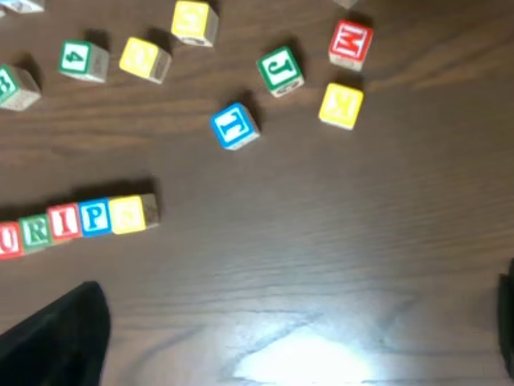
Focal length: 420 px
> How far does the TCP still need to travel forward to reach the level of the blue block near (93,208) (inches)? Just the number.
9.5
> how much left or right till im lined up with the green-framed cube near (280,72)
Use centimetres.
left 1.2
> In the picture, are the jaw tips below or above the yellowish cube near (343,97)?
Below
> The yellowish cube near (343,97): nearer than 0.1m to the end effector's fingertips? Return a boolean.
False
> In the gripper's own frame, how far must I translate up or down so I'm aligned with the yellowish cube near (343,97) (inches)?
down 1.1
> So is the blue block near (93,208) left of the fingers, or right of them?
left
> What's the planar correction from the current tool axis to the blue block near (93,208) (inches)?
left 7.0 and down 4.9
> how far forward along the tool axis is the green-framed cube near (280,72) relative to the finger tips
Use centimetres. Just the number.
27.6
